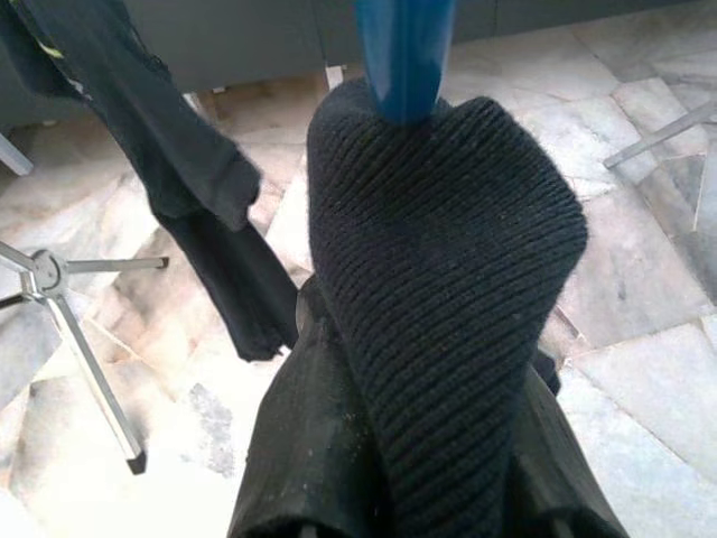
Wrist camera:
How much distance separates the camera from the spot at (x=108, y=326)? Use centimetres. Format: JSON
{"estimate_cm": 95}
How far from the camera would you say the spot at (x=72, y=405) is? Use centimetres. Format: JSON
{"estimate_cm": 86}
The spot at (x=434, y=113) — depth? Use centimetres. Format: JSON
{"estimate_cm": 6}
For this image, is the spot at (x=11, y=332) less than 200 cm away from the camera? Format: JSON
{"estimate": true}
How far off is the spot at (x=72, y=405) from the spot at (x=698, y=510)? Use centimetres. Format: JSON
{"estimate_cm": 107}
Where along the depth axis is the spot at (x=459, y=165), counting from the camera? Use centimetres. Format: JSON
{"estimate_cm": 6}
